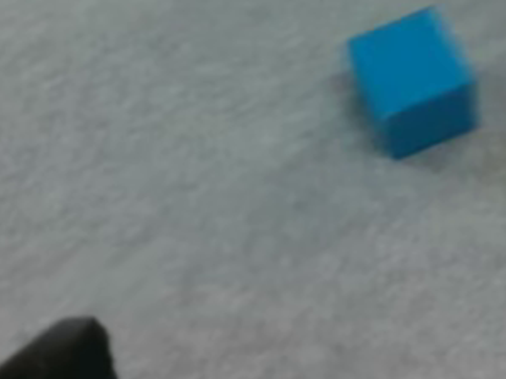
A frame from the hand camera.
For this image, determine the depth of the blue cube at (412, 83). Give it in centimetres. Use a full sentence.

In this image, the depth of the blue cube at (412, 83) is roughly 34.8 centimetres.

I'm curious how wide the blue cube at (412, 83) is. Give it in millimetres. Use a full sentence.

The width of the blue cube at (412, 83) is 38 millimetres.

